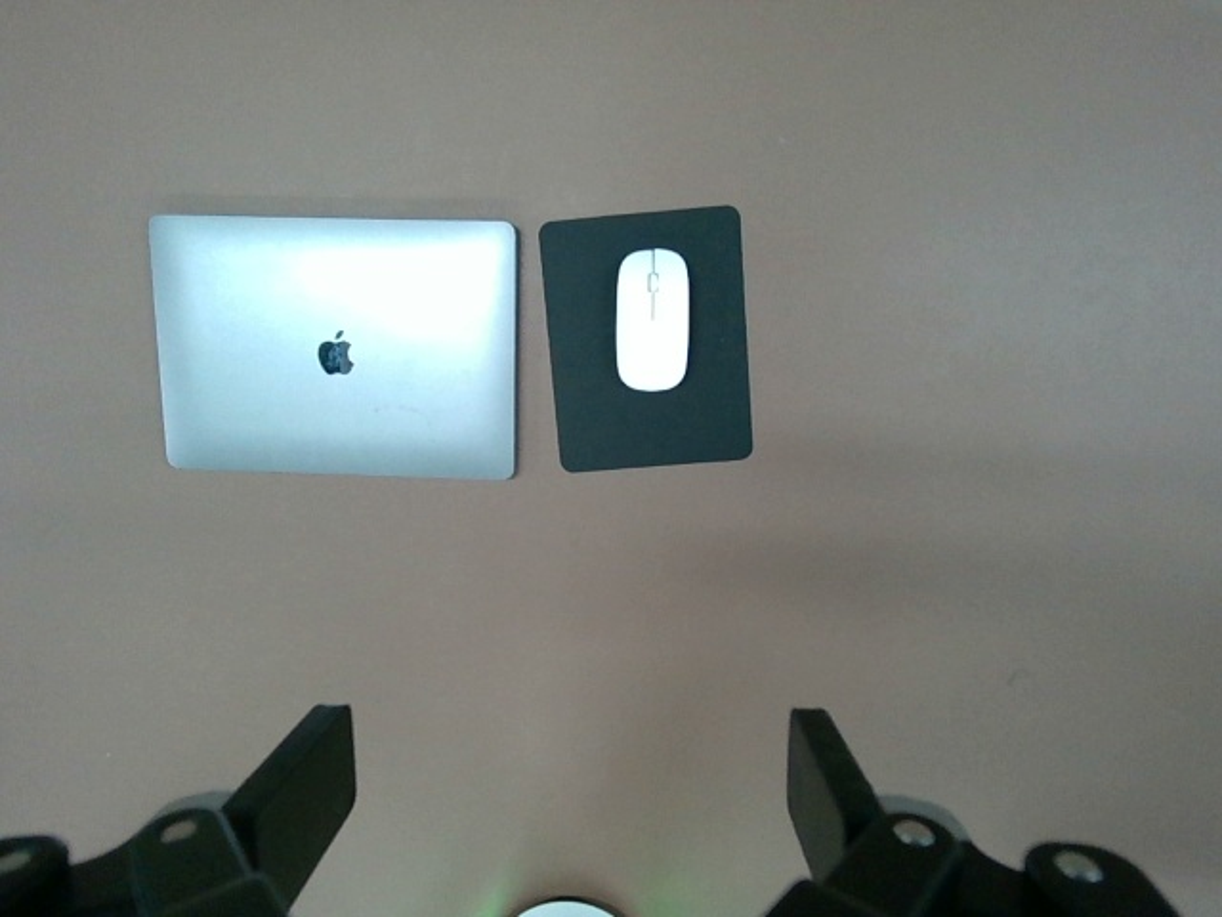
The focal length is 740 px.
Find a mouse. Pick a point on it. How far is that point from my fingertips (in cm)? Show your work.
Where the fingertips would meet: pixel (570, 746), depth ≈ 16.4 cm
Mouse: pixel (652, 291), depth ≈ 59.5 cm
Forward = object depth - fingertip depth = 59.5 - 16.4 = 43.1 cm
Right of the fingertips ≈ 3.8 cm
Down from the fingertips ≈ -20.3 cm
Distance = √(forward² + right² + down²) = √(43.1² + 3.8² + (-20.3)²) = 47.8 cm
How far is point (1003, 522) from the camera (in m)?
0.636
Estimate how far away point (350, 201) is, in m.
0.604
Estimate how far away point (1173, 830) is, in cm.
68.0
